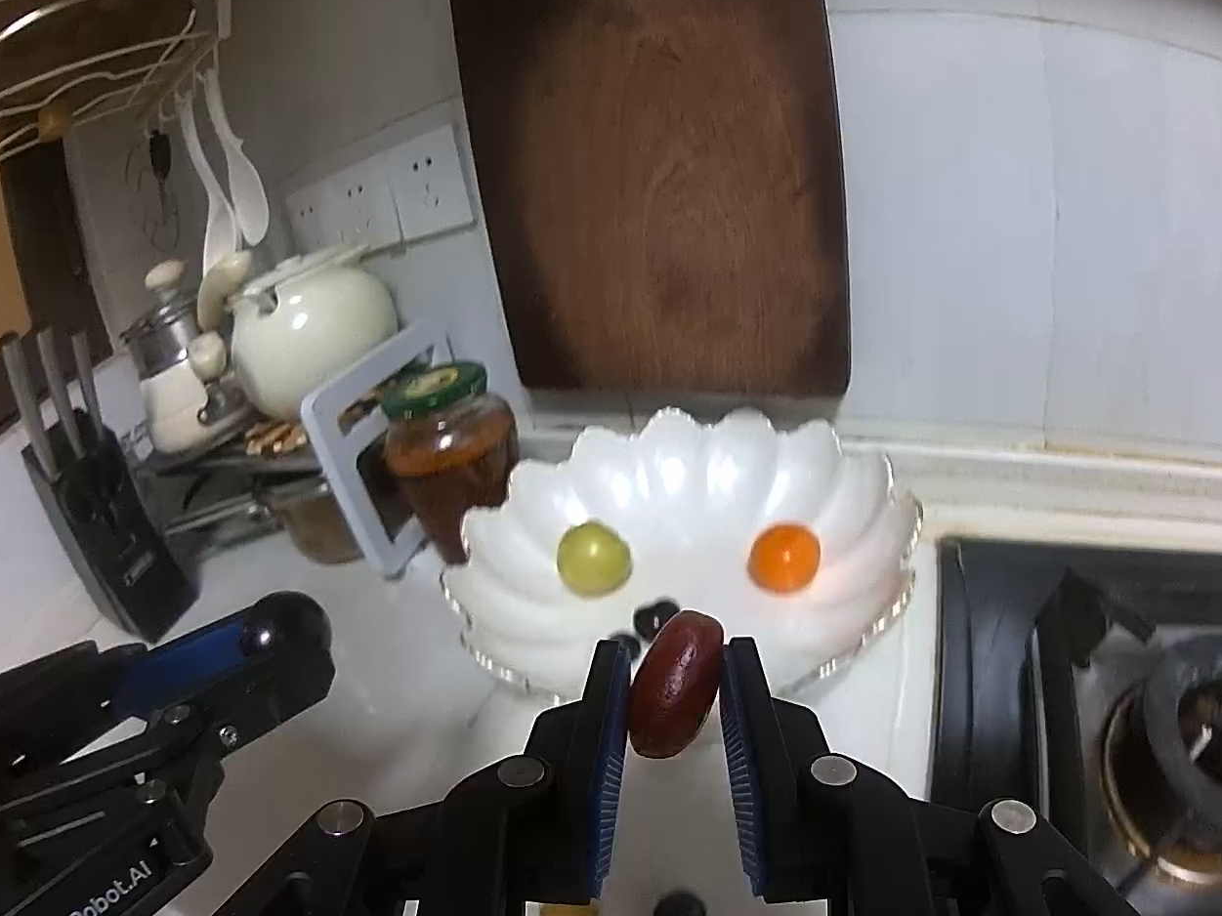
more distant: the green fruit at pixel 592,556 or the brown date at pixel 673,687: green fruit
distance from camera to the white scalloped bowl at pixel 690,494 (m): 0.456
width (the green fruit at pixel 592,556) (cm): 4.8
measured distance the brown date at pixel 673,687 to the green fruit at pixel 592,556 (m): 0.256
